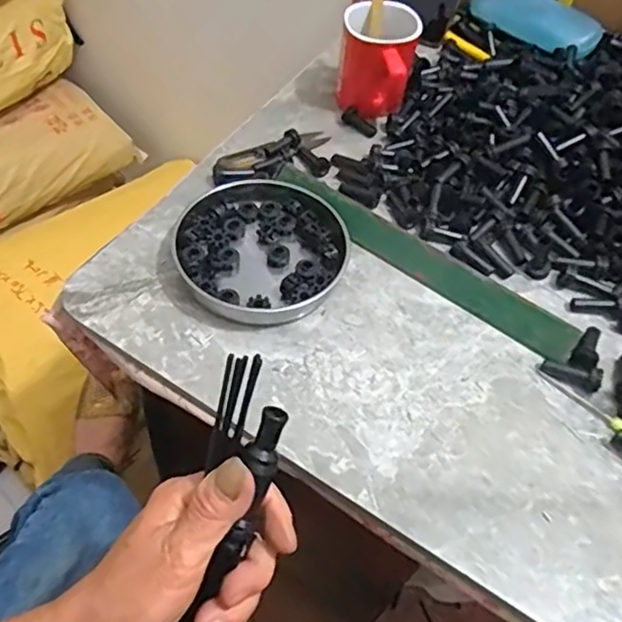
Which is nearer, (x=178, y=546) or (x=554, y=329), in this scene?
(x=178, y=546)

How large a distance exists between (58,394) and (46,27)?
2.380ft

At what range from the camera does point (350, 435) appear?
44.1cm

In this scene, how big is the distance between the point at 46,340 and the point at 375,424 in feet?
2.254

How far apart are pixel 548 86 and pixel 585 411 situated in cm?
34.2

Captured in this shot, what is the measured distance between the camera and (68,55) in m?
1.222

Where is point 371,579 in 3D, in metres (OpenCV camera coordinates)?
(0.091, 0.431, 1.062)

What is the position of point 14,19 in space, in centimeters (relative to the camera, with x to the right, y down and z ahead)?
(-56.1, -55.3, 108.5)

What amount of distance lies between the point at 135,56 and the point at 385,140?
4.675 ft

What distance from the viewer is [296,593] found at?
1.078 m

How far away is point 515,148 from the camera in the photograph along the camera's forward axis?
59.2 cm

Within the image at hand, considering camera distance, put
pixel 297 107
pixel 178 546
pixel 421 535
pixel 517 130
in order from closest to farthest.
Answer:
pixel 178 546 < pixel 421 535 < pixel 517 130 < pixel 297 107

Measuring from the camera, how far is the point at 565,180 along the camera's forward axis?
575mm

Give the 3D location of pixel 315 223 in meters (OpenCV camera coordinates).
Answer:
(0.002, -0.076, 0.533)

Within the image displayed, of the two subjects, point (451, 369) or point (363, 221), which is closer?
point (451, 369)

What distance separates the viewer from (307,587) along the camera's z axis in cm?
107.8

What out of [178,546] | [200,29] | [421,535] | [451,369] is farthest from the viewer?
[200,29]

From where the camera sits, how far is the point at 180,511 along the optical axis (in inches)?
12.50

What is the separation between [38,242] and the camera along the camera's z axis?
1088 mm

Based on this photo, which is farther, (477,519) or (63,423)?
(63,423)

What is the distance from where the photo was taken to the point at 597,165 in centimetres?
57.9

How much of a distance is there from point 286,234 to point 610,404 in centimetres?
27.3

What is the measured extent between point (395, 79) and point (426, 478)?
1.170 ft
